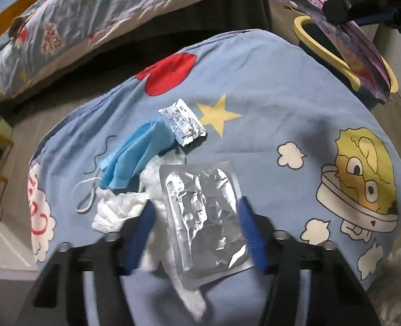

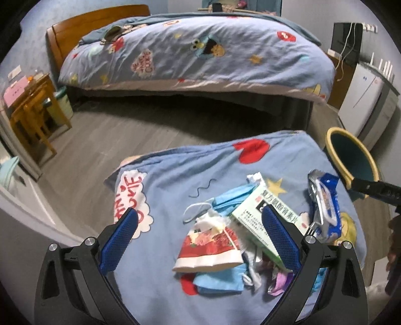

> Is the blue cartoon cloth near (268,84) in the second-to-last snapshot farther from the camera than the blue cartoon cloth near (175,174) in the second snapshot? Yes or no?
no
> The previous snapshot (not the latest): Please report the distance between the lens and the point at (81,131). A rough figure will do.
0.19 metres
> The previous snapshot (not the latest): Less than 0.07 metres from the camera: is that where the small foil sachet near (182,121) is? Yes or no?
no
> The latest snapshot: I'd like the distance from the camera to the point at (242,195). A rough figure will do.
0.25 metres
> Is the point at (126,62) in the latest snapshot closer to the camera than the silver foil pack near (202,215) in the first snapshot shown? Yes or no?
no
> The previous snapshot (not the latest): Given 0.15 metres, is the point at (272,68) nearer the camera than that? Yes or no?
no
